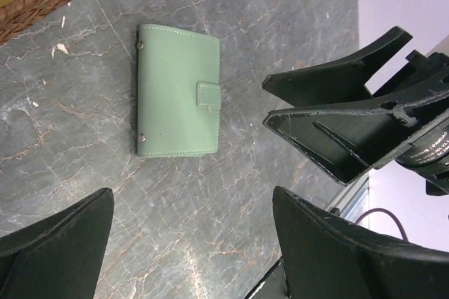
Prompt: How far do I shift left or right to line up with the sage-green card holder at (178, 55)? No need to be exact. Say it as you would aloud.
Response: Left: one centimetre

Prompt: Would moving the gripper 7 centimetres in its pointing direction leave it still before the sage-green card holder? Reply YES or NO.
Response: YES

